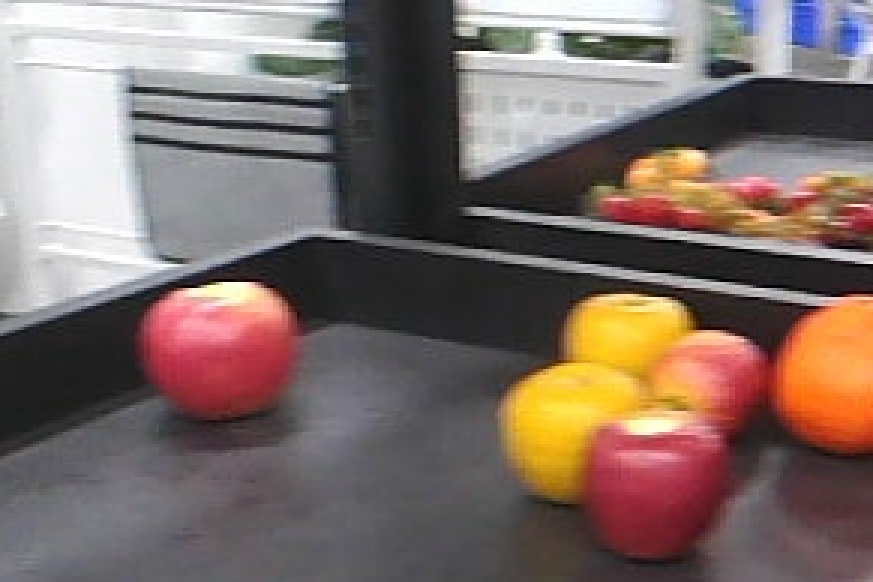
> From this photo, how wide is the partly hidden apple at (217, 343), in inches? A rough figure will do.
About 4 in across.
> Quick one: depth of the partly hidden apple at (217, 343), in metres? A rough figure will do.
0.94 m, roughly.
